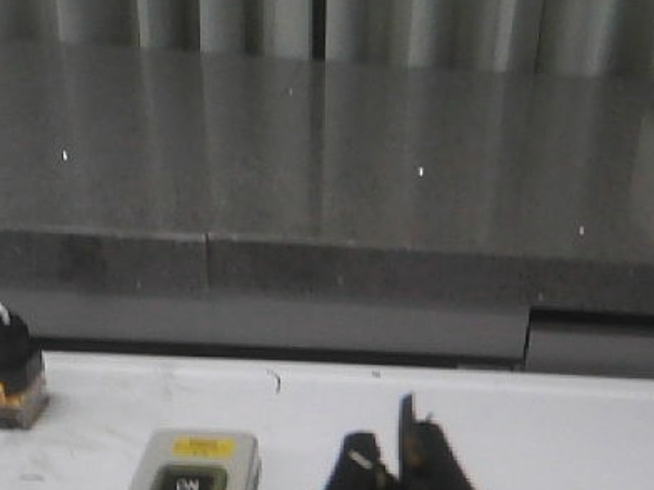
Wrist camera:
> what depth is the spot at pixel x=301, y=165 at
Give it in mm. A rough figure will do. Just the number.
704
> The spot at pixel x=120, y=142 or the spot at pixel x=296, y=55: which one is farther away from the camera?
spot at pixel x=296, y=55
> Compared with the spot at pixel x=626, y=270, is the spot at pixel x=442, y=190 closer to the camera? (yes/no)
no
